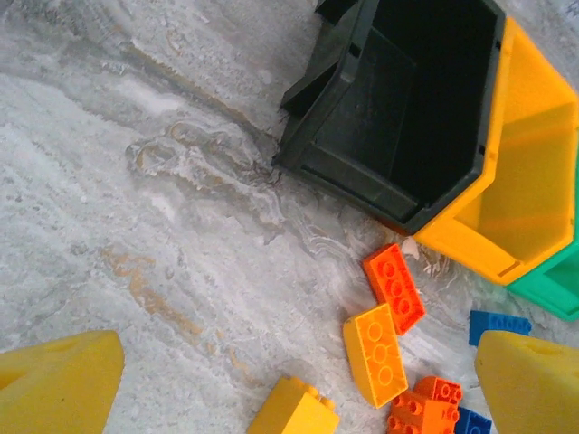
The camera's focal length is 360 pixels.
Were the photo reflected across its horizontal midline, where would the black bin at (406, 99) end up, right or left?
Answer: right
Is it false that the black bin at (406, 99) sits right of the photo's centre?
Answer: no
